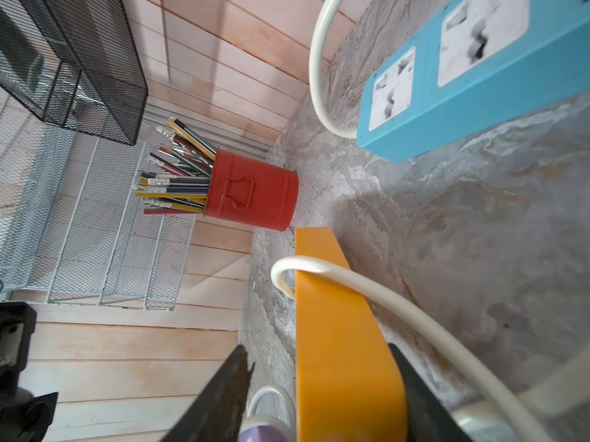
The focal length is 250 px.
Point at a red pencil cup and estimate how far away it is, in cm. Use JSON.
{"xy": [251, 195], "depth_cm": 32.1}
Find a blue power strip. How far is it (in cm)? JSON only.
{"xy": [583, 42], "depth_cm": 7.1}
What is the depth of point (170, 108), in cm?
56.6
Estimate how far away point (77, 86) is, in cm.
39.7
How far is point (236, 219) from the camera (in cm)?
33.2
